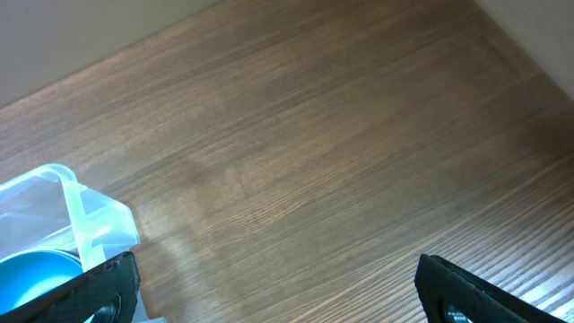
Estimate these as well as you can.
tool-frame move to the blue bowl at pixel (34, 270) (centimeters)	left: 30.8, then down: 19.8, then forward: 19.1
